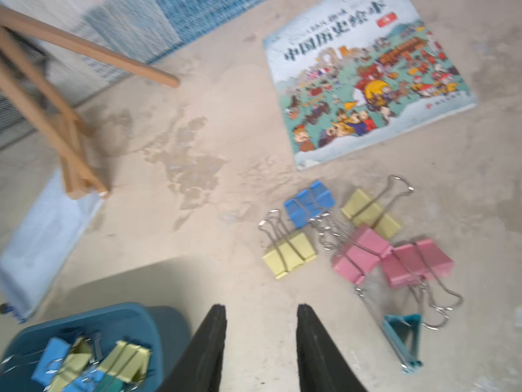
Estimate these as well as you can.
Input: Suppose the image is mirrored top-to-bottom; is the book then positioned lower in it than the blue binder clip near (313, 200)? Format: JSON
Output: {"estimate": "yes"}
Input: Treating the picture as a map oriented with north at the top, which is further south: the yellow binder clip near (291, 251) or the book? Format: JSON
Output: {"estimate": "the yellow binder clip"}
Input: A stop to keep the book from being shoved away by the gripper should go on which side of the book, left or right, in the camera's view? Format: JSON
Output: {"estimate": "right"}
